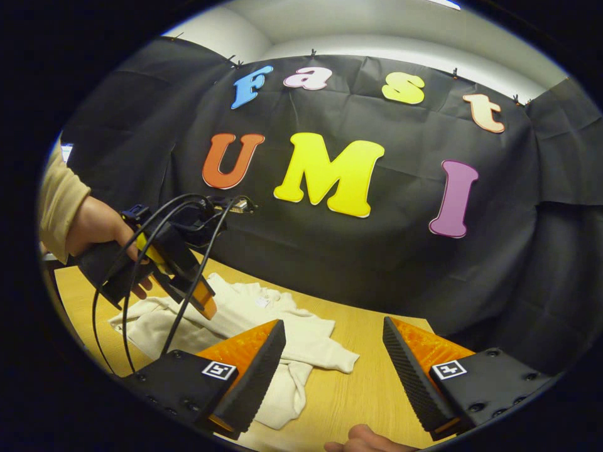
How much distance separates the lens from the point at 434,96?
1.778 feet

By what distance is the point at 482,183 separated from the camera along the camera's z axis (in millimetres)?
485

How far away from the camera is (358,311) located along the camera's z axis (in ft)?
2.060

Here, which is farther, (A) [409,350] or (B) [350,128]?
(B) [350,128]

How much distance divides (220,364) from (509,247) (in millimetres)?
894

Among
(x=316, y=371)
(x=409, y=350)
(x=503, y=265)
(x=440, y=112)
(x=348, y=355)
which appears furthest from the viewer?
(x=440, y=112)

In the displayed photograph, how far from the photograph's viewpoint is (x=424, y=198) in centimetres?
56.7

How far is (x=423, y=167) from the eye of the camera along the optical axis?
566 mm

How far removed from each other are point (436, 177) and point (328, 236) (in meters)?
0.447

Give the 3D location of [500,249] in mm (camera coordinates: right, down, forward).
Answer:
(728, 96, 459)

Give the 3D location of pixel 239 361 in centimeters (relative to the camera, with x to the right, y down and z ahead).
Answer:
(-3.8, 8.1, 8.0)

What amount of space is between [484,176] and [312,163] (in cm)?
65.4

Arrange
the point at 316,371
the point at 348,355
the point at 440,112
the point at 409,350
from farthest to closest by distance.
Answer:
the point at 440,112
the point at 348,355
the point at 316,371
the point at 409,350

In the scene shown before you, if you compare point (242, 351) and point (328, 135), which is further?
point (328, 135)

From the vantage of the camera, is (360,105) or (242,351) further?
(360,105)

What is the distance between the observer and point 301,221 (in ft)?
2.334

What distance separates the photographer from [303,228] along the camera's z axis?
71.0 cm

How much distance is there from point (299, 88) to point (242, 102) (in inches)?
11.69

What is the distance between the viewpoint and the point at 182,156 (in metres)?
0.869

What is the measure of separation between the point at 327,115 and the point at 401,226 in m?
0.567

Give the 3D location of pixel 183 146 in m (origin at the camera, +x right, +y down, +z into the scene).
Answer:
(-0.653, -0.473, 0.858)

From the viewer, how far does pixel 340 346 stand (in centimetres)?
39.6

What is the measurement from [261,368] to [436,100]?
1.017 metres
